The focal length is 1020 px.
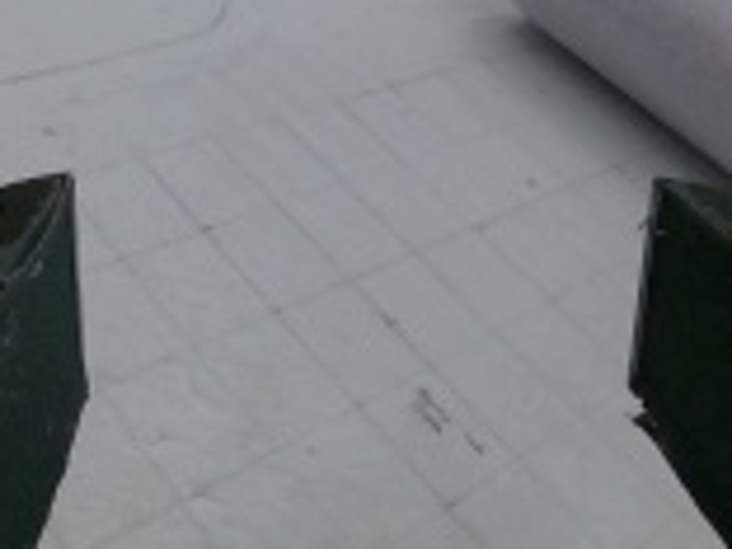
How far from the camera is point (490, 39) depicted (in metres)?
0.299

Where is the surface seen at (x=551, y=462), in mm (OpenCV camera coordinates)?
(33, 34, 191)

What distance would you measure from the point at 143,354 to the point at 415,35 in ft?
0.482

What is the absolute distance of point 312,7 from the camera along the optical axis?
0.916ft

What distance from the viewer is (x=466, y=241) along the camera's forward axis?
22.8 cm

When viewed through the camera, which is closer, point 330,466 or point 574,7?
point 330,466

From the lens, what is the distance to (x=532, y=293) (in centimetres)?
22.4

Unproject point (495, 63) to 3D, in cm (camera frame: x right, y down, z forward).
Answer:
(3.6, -6.0, 28.9)

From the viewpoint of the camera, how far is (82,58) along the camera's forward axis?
0.752ft

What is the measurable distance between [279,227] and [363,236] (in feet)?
0.062

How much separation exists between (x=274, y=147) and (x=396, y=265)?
0.041 m

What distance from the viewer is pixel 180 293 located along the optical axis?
0.620 ft

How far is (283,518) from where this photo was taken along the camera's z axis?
16.4 cm

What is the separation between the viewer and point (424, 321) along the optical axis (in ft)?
0.676

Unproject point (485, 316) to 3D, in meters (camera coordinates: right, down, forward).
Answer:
(0.024, 0.008, 0.213)

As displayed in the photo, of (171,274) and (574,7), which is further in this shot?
(574,7)

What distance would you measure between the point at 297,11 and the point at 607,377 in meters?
0.130

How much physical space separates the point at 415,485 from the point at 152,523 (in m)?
0.046

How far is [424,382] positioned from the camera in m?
0.195

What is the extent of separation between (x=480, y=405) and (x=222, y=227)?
0.061 metres
